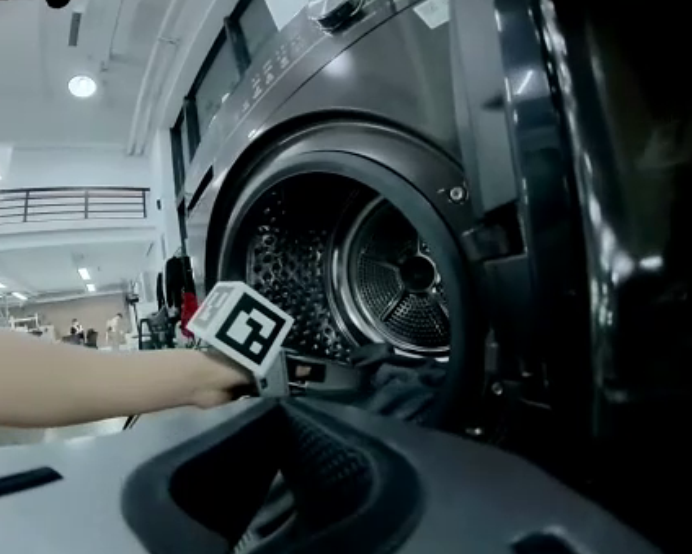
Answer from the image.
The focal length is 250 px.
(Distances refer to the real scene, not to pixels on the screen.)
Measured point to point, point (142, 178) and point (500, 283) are 244.4 inches apart.
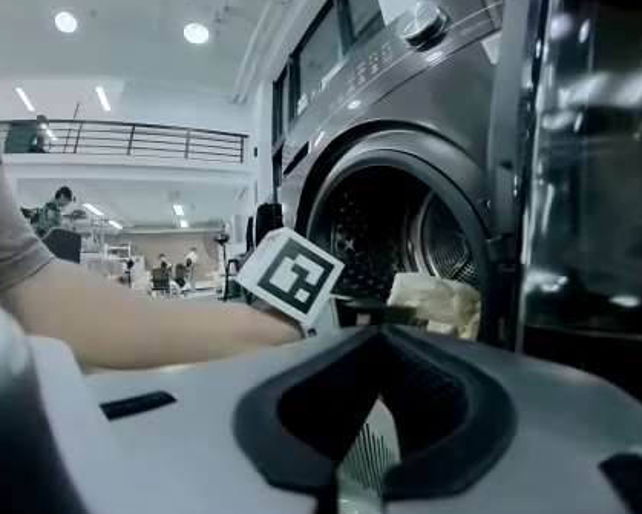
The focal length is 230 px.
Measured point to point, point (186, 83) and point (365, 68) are 249.4 inches apart.
